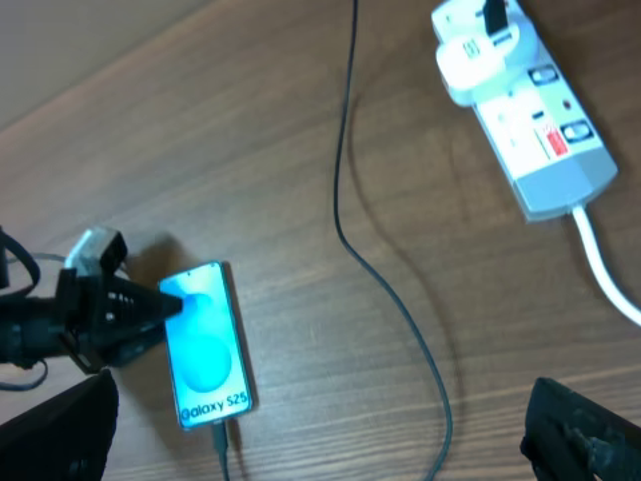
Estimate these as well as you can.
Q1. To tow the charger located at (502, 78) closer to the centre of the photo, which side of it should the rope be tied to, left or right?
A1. left

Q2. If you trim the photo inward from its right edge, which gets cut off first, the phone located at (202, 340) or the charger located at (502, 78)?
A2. the charger

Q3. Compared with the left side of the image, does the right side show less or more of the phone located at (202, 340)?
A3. less

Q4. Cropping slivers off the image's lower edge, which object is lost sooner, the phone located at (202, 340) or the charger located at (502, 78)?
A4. the phone

